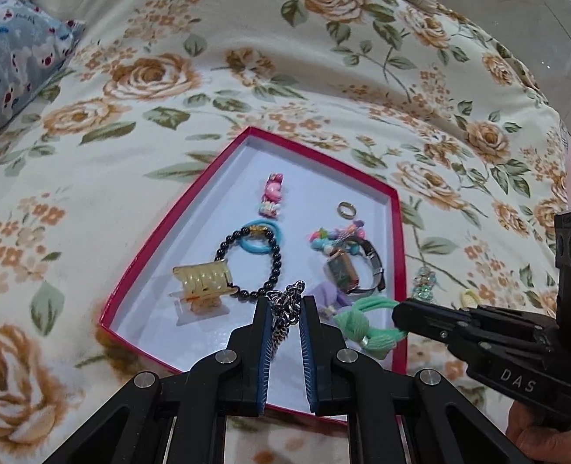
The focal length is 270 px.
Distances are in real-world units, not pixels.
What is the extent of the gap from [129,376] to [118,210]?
0.162 metres

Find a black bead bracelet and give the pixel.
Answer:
(250,260)

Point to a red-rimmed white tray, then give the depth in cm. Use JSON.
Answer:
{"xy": [177, 238], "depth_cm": 22.1}

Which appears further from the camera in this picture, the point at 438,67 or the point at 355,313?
the point at 438,67

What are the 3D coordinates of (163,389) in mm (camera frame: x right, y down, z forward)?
(-38, 49, 67)

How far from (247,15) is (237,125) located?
253mm

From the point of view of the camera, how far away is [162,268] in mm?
199

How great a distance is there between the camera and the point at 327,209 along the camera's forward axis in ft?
1.000

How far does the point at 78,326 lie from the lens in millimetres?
162

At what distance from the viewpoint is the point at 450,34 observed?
46.2 centimetres

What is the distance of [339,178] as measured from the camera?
34.7 cm

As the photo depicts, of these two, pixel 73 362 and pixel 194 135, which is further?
pixel 194 135

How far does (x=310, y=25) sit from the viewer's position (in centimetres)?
43.1

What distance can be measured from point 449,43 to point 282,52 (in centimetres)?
45.1

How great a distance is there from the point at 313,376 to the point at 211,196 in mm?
223

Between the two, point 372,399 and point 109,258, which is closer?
point 372,399

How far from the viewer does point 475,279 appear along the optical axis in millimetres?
300

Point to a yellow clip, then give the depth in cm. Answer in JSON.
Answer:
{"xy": [203, 282], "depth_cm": 17.5}

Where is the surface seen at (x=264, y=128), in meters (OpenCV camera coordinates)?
(-0.033, -0.164, 0.406)

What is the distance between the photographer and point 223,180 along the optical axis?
11.25 inches

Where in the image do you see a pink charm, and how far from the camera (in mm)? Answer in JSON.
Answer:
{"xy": [272, 195], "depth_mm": 279}

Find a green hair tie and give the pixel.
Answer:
(364, 325)
